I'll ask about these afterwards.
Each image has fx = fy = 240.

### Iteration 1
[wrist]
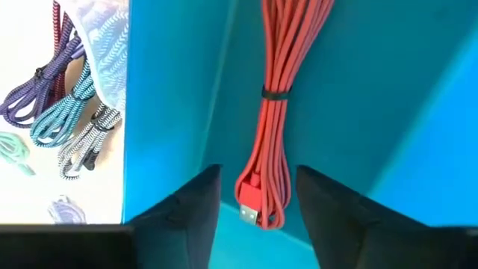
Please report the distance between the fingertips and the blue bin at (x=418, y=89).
86 millimeters.


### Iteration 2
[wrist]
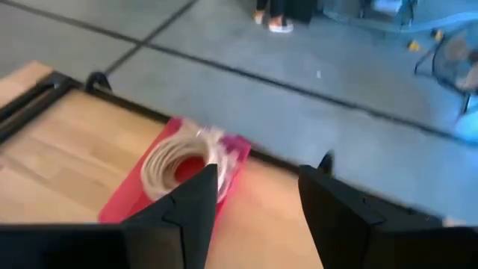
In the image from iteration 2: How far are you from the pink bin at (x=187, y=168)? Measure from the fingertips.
429 millimeters.

